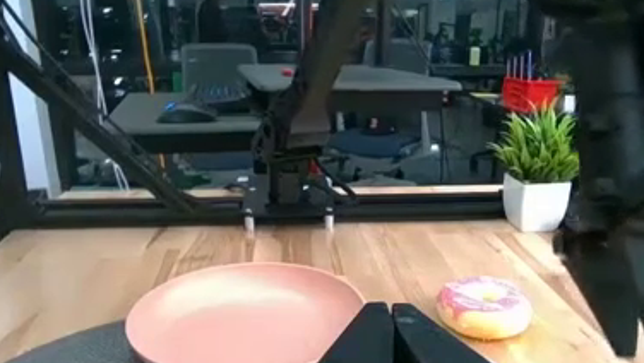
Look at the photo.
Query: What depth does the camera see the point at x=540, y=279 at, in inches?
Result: 23.1 inches, roughly.
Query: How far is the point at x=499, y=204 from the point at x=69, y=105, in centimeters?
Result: It comes to 59.5 centimeters.
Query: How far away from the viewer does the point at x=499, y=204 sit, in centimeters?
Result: 80.2 centimeters, roughly.
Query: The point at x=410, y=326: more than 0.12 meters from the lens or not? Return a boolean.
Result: False
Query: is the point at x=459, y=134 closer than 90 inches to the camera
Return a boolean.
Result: False
